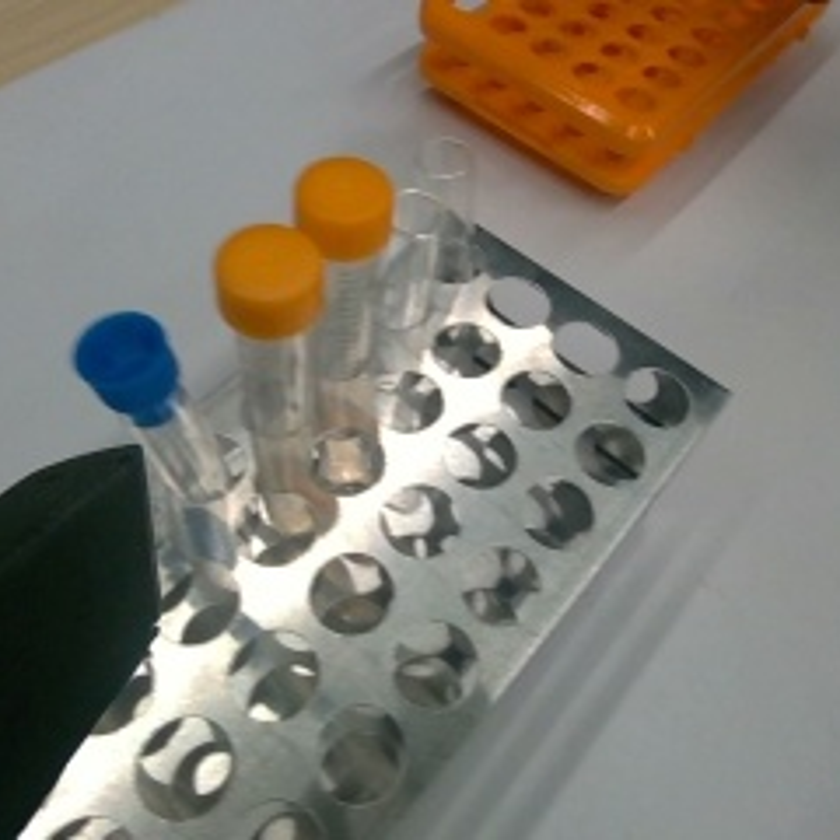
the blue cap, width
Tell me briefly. The estimated width of the blue cap is 18 mm.
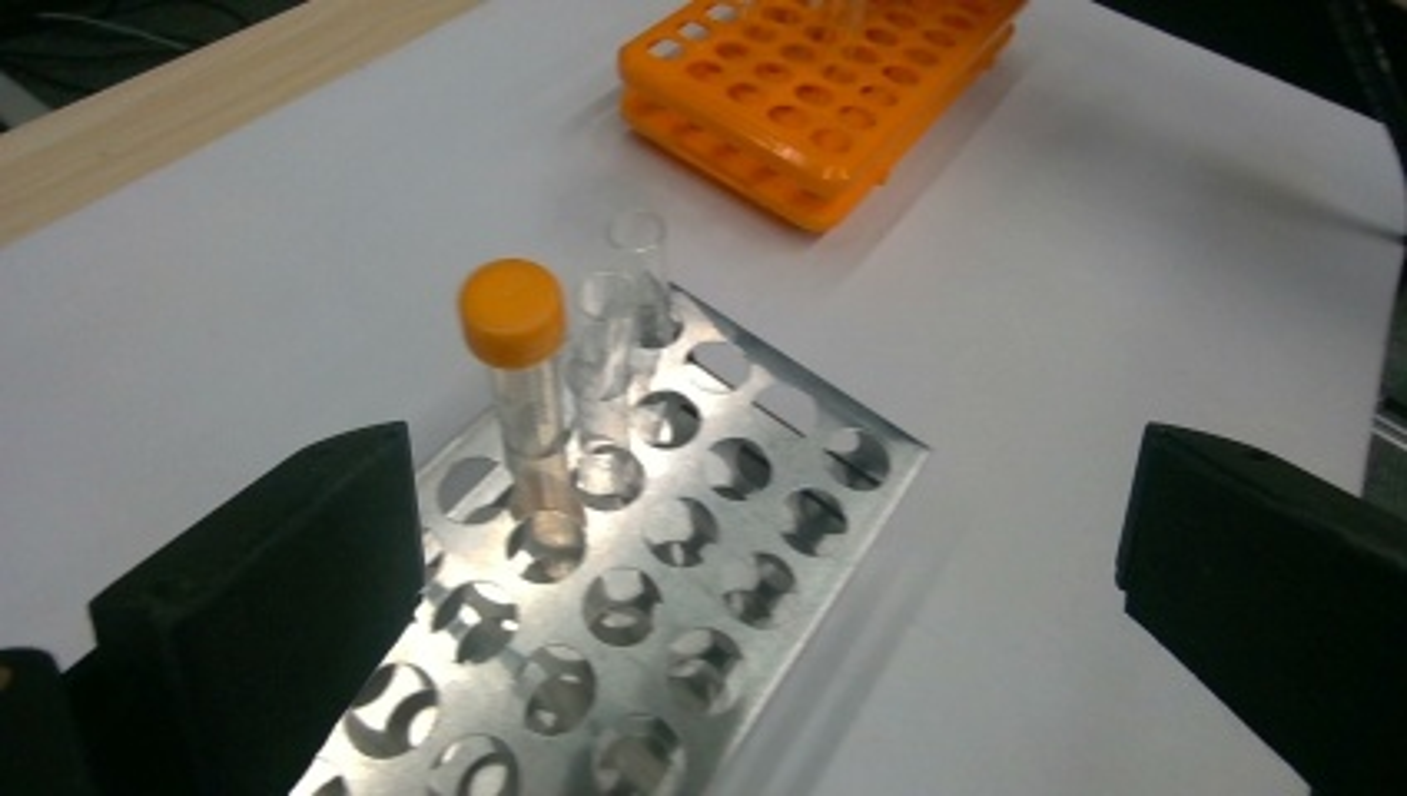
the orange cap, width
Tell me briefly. The estimated width of the orange cap is 20 mm.
